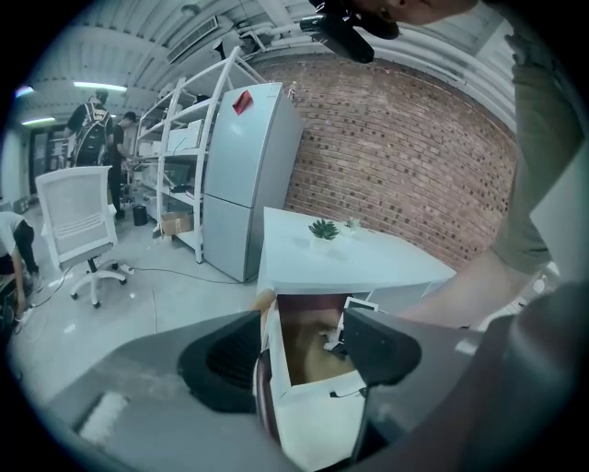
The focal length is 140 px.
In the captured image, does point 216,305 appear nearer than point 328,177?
Yes

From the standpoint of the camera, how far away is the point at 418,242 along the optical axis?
3.388 ft

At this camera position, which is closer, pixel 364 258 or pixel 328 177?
pixel 364 258

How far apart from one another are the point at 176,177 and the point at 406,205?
9.069ft

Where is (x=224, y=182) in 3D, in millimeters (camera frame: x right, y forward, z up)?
(-528, 872, 401)

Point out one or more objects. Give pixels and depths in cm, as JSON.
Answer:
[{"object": "small plant", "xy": [322, 230], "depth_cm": 32.7}, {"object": "fridge", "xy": [244, 185], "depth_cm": 82.9}, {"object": "drawer", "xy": [308, 360], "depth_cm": 29.9}]

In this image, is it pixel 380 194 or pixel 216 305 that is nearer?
pixel 216 305

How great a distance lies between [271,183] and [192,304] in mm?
1051

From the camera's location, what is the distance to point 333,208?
1.245 m

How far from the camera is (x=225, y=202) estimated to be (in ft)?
2.983

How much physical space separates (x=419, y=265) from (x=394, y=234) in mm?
699

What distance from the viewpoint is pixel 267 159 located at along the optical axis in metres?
0.819

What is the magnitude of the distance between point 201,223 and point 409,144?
197.4cm

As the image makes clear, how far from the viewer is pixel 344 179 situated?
3.731 feet

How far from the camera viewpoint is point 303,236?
45.2cm

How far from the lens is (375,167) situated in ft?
3.326

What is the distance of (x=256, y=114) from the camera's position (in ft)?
2.180

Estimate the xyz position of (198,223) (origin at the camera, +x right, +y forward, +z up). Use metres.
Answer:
(-0.867, 1.042, 0.140)
